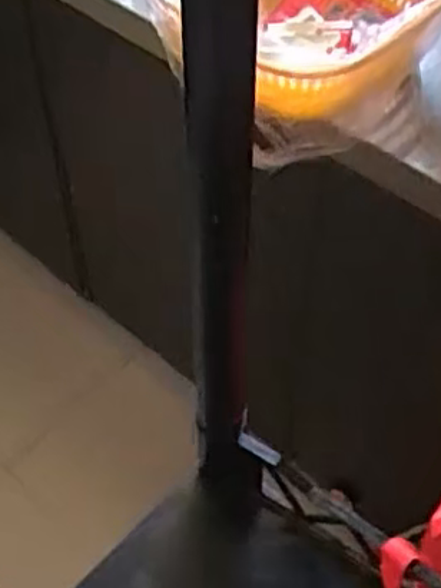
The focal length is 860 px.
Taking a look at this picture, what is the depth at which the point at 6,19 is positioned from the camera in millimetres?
1265

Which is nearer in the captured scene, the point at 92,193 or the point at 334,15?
the point at 334,15

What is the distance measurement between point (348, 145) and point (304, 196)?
60 millimetres

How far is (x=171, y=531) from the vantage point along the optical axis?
20.83 inches

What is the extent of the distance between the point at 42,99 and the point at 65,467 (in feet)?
3.40

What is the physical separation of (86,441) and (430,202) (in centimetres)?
149.7

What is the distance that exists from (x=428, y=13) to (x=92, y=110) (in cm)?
68.3

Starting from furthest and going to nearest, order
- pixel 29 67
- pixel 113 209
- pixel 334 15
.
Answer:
pixel 113 209
pixel 29 67
pixel 334 15

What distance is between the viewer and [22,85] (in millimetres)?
1358

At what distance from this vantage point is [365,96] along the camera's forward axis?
2.515ft

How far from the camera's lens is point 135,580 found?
521 mm

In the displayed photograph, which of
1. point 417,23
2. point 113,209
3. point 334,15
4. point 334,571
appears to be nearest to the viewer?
point 334,571

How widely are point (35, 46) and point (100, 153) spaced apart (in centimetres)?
19.4

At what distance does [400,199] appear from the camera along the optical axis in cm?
74.5

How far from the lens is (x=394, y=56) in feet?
2.39

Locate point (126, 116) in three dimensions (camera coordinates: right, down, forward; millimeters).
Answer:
(-138, -260, 1250)

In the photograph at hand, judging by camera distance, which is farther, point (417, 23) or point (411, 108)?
point (411, 108)

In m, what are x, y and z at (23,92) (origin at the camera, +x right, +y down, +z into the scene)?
(-0.318, -0.326, 1.364)

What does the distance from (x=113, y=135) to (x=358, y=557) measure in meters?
0.91

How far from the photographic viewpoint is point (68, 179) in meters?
1.46

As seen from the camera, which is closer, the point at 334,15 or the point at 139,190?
the point at 334,15

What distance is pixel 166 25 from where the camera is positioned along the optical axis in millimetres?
744

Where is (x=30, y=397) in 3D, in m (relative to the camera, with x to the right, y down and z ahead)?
(-0.466, 0.253, 2.096)
